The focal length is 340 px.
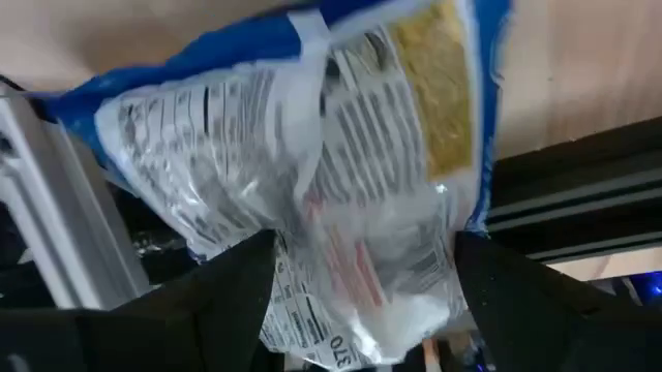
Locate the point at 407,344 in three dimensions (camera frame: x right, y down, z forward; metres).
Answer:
(0.024, 0.053, 0.114)

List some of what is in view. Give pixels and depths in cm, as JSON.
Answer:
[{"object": "packet", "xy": [341, 155], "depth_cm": 9.2}]

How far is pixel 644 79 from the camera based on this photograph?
10.9cm

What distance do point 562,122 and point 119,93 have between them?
15.2 cm

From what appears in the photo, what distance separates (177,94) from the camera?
0.306ft

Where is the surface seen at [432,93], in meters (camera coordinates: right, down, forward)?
(0.025, -0.025, 0.086)

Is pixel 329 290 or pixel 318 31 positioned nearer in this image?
pixel 318 31

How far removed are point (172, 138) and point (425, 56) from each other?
0.073m

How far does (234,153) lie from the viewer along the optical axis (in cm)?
9.6

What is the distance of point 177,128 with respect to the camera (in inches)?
3.74

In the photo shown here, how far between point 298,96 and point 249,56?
1.7 centimetres

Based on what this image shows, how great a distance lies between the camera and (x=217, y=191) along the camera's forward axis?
0.101 meters

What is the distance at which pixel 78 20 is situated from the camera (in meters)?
0.093

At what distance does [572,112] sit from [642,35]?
0.029m

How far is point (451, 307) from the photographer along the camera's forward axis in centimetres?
11.1

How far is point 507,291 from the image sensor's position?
79mm

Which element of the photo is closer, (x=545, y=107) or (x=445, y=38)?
(x=445, y=38)
